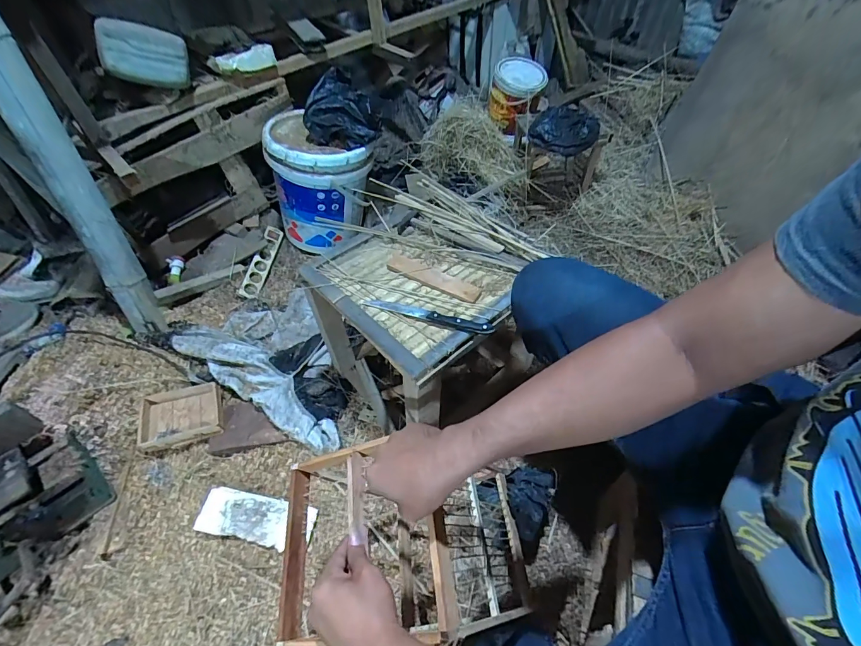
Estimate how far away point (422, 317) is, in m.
0.651
